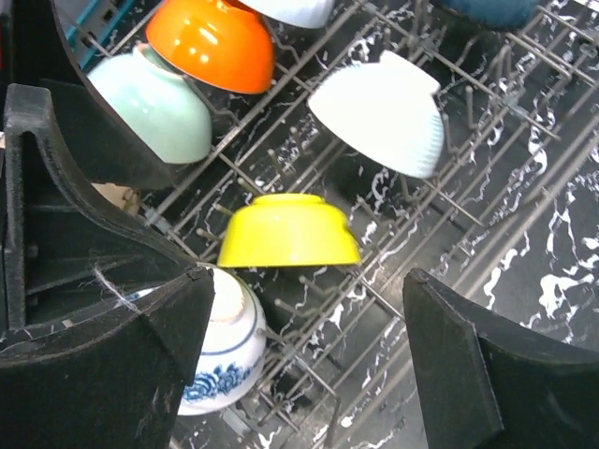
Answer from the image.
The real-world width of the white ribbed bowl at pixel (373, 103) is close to 94 millimeters.
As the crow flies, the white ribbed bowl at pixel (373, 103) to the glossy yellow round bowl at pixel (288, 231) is 104 millimeters.
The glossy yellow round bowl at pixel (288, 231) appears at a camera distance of 281 millimeters.
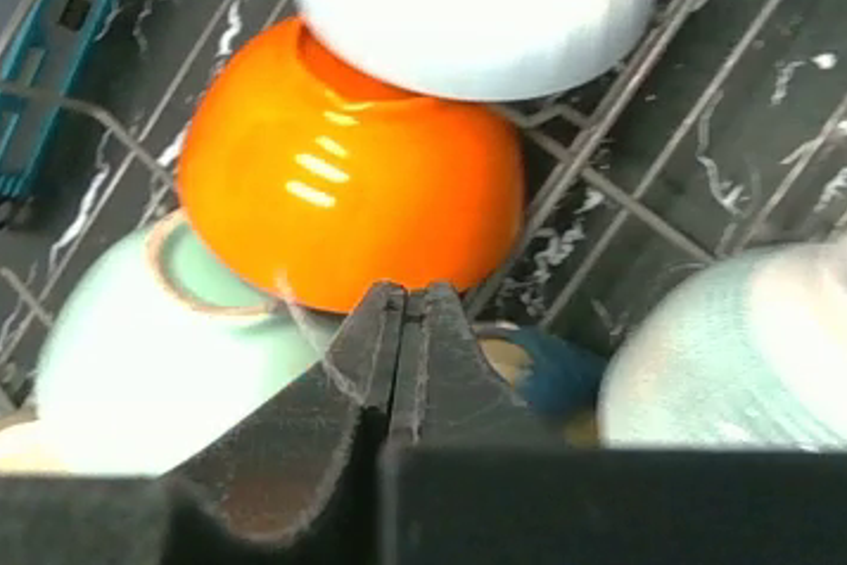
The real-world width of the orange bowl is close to 70 millimeters.
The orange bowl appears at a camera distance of 300 millimeters.
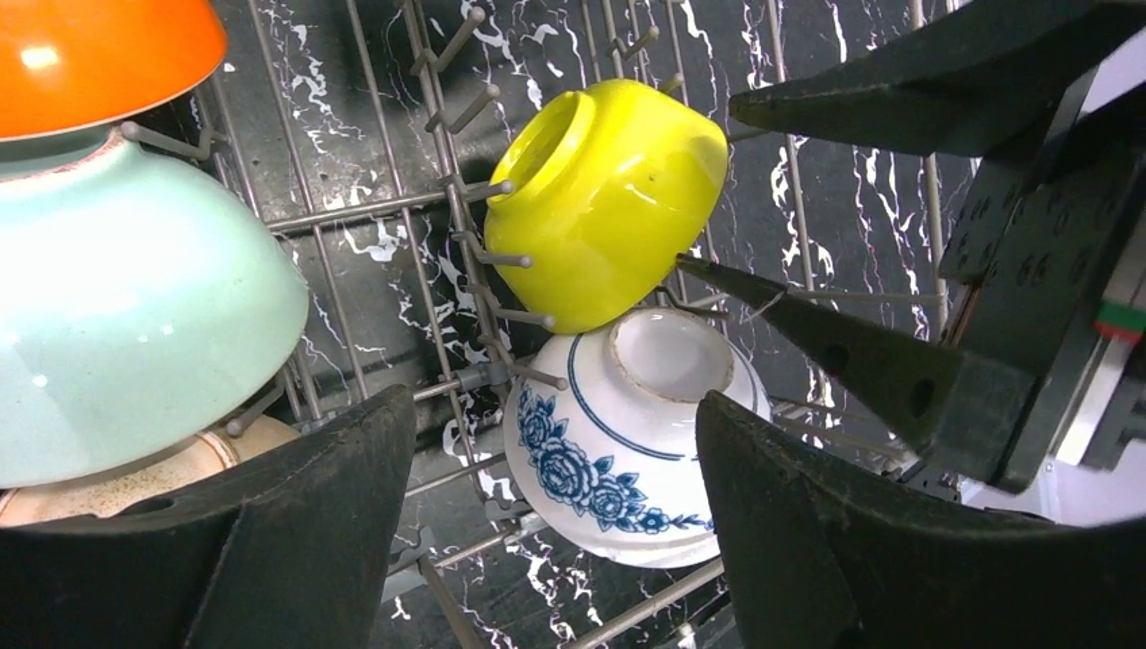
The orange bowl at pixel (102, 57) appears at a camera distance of 149 millimeters.
